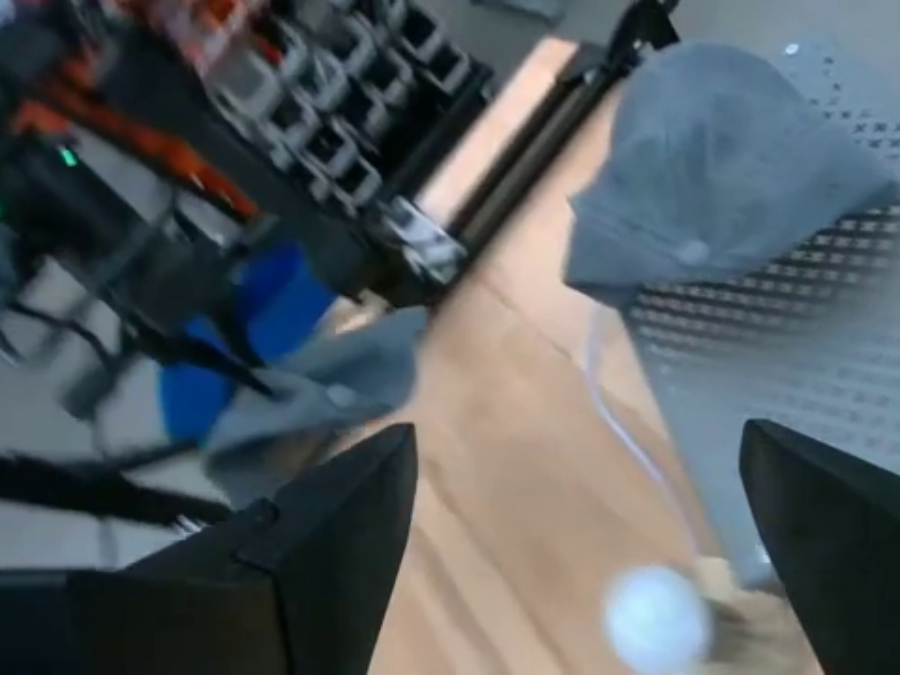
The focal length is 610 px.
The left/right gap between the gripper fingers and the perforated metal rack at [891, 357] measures 18.4 centimetres right.
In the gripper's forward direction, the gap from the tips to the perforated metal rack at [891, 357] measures 19.5 centimetres.
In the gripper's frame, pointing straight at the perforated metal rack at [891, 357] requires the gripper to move down.
